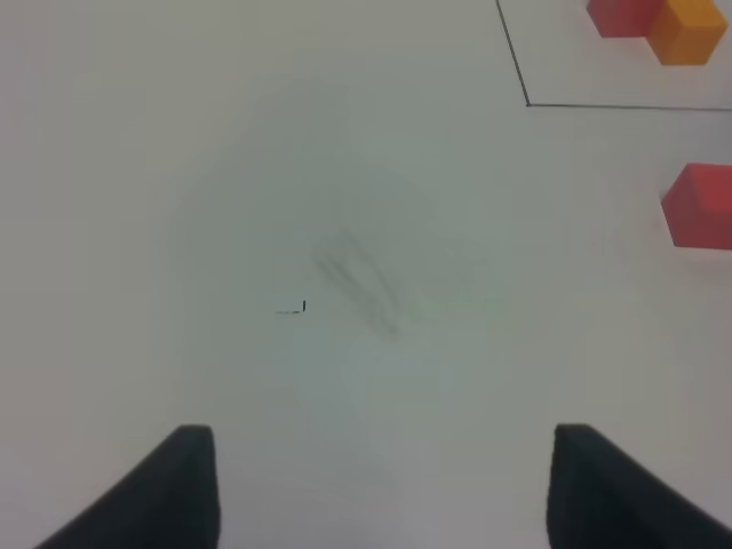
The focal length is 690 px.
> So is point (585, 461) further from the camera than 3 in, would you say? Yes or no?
Yes
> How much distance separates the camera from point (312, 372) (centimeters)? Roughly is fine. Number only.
40
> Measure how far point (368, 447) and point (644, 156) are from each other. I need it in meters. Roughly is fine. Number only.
0.32
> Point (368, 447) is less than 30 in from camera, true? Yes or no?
Yes
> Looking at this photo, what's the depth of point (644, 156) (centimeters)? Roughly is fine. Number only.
53
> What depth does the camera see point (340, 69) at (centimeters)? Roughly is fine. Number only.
56
